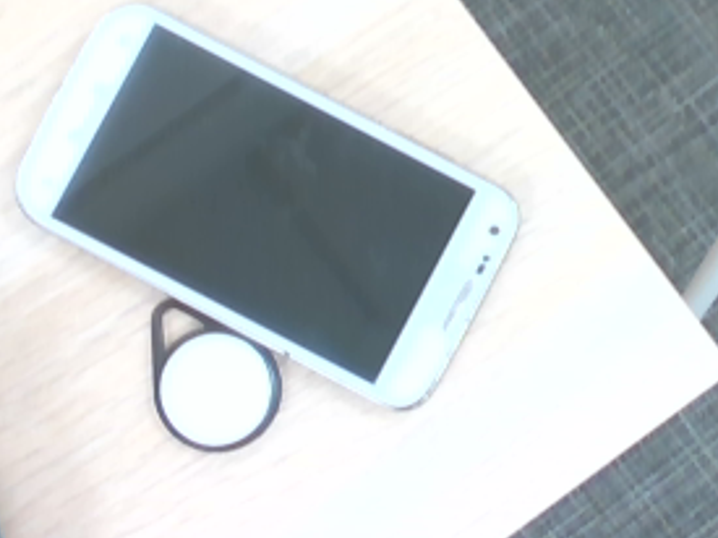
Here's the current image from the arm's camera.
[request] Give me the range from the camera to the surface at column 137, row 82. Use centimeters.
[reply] Depth: 43.1 cm.
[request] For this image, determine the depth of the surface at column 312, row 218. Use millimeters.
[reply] Roughly 425 mm.
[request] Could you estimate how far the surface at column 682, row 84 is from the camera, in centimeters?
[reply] It's about 106.0 cm away.
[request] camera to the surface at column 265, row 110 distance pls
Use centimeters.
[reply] The camera is 42.8 cm from the surface at column 265, row 110.
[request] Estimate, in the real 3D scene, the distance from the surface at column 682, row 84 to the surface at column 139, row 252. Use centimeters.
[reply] I get 69.8 cm.
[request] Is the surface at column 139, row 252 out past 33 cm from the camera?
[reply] Yep.
